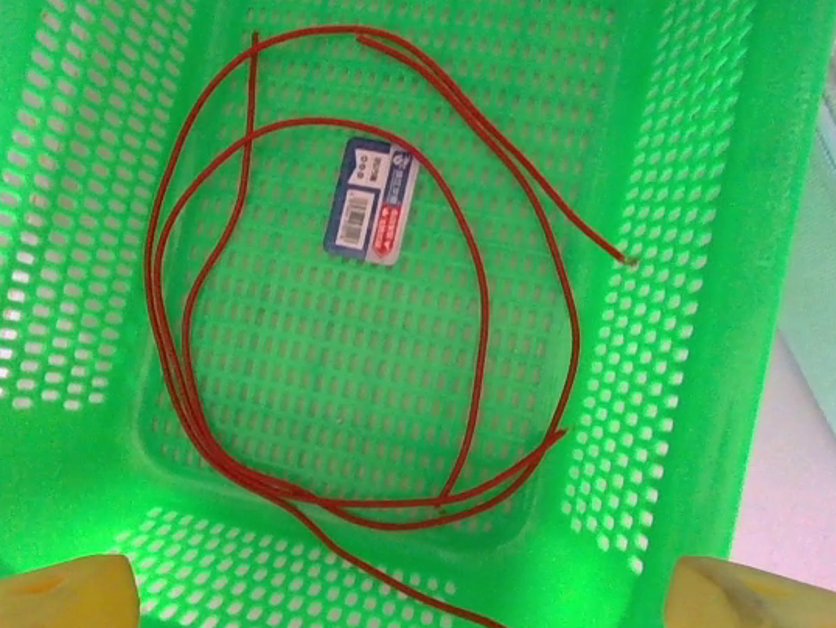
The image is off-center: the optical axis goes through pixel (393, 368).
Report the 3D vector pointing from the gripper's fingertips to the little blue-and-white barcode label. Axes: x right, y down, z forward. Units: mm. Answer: (-11, -104, 180)
